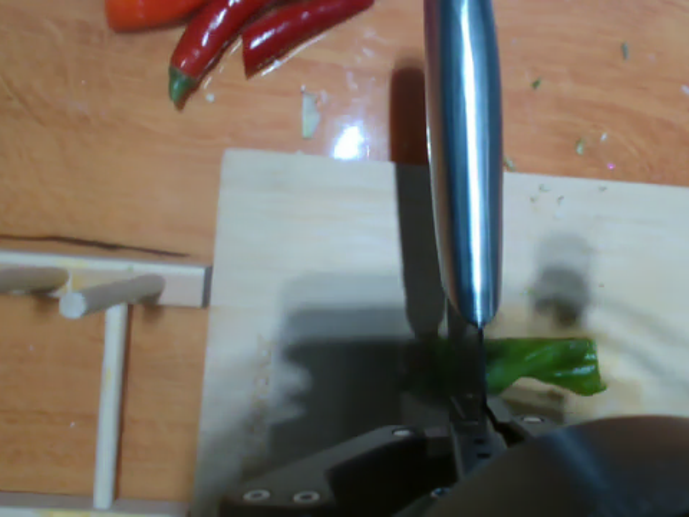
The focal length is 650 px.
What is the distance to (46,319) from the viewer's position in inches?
12.41

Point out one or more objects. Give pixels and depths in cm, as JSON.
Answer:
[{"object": "shiny steel knife handle", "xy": [462, 144], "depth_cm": 16.5}, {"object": "short glossy green chili pepper", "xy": [546, 364], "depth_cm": 28.9}]

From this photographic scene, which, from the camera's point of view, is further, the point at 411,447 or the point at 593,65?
the point at 593,65

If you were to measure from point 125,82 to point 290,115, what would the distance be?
80 millimetres

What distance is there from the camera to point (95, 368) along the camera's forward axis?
31.6 cm

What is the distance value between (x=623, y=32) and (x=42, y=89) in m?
0.282

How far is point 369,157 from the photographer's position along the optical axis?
0.316 metres

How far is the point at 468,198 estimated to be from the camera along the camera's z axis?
167mm

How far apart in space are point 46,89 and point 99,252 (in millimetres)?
81

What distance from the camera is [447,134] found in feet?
0.548

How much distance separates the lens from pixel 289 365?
30.0cm

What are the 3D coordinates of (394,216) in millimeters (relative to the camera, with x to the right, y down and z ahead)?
(23, -20, 300)

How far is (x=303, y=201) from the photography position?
299 mm

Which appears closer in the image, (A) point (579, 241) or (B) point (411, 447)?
(B) point (411, 447)

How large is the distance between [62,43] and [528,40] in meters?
0.224

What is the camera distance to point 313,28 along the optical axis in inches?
12.18

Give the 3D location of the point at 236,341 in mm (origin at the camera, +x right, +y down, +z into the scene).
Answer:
(-50, 38, 299)
